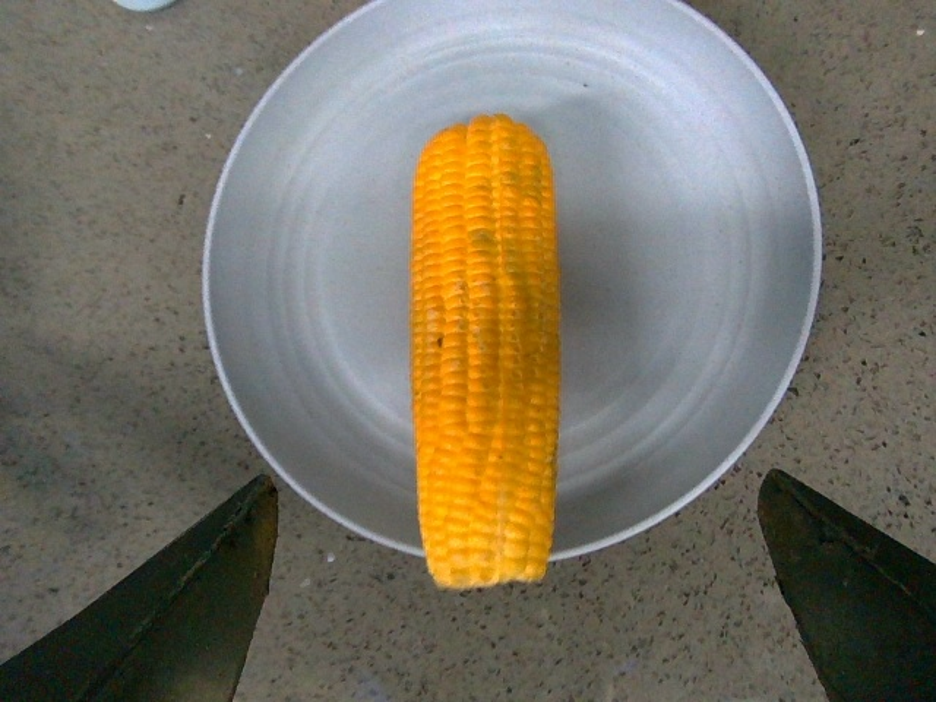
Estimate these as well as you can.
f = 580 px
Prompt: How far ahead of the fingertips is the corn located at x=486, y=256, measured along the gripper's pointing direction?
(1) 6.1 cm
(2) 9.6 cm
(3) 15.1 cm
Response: (2) 9.6 cm

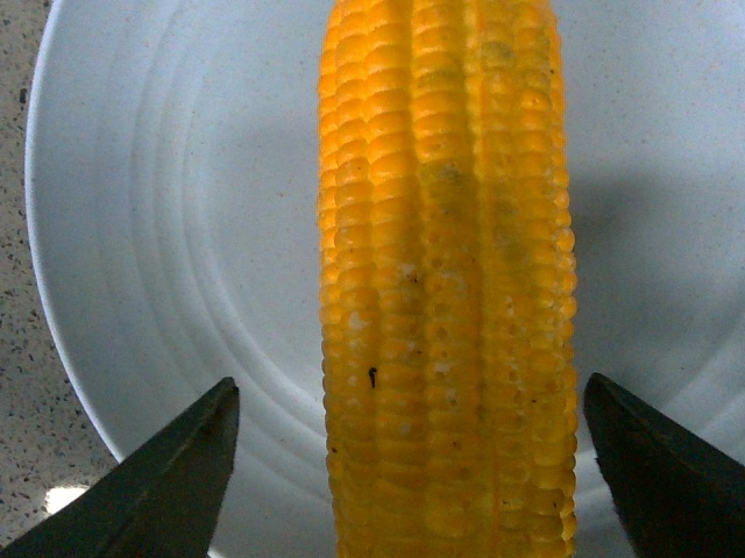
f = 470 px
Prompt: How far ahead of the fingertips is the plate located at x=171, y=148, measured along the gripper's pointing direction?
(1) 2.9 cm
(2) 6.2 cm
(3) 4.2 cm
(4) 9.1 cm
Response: (2) 6.2 cm

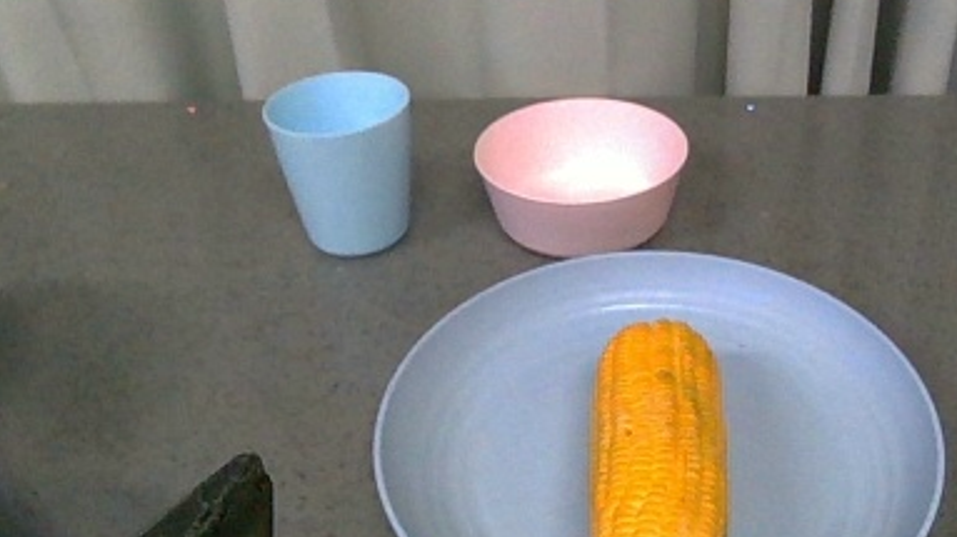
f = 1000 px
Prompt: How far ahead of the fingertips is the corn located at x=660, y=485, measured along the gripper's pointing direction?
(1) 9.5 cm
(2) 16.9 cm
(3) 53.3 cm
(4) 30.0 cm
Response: (2) 16.9 cm

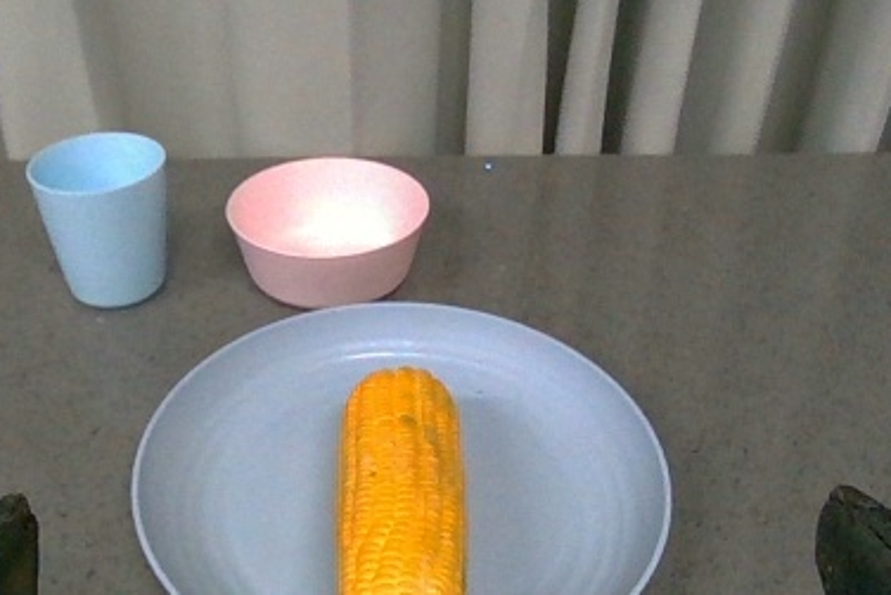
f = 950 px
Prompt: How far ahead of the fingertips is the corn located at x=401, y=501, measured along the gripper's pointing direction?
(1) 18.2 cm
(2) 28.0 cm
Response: (1) 18.2 cm

